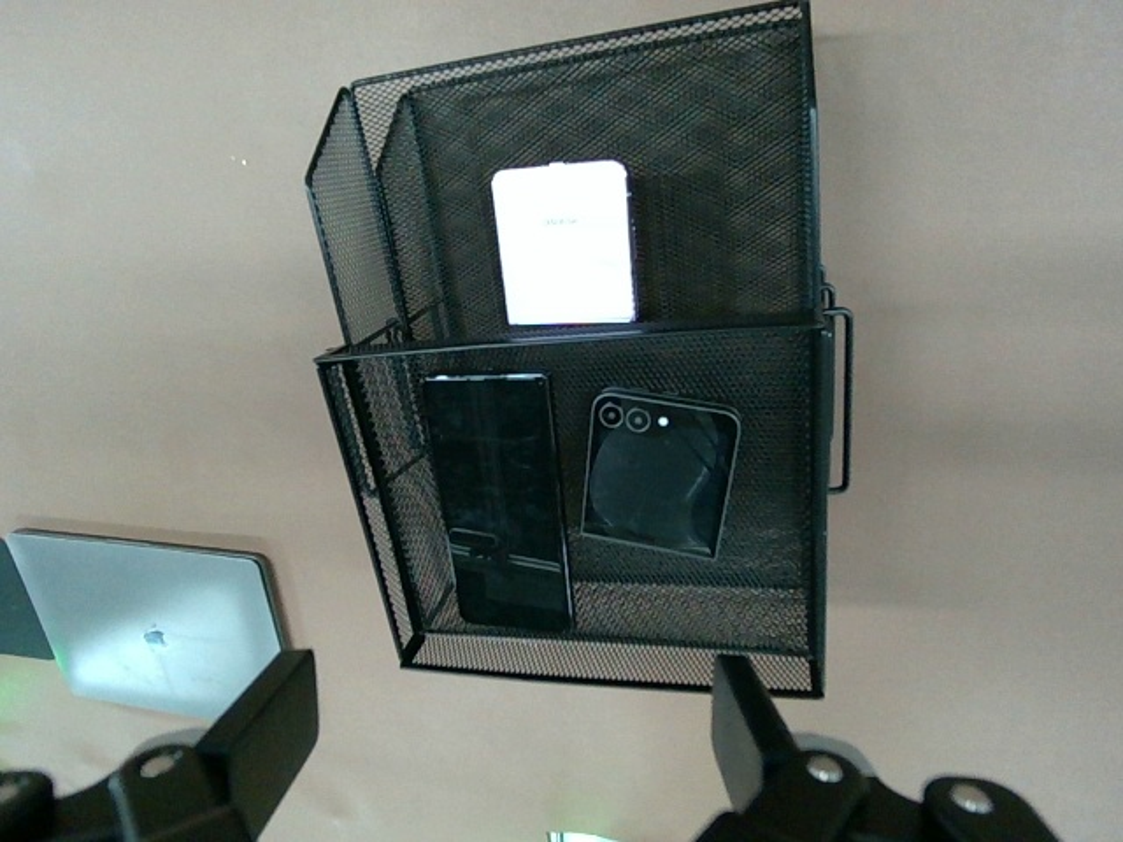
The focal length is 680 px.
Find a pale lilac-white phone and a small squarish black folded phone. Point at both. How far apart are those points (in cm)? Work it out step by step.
Pale lilac-white phone: pixel (564, 242), depth ≈ 35.7 cm
Small squarish black folded phone: pixel (657, 470), depth ≈ 33.4 cm
Gap in the image plane ≈ 12.7 cm
Depth gap = 35.7 - 33.4 = 2.3 cm
Distance = √(gap in the image plane² + depth gap²) = √(12.7² + 2.3²) = 12.9 cm
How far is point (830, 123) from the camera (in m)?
0.382
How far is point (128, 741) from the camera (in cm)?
78.7
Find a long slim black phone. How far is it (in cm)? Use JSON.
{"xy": [499, 497], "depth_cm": 36.6}
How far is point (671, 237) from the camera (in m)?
0.425
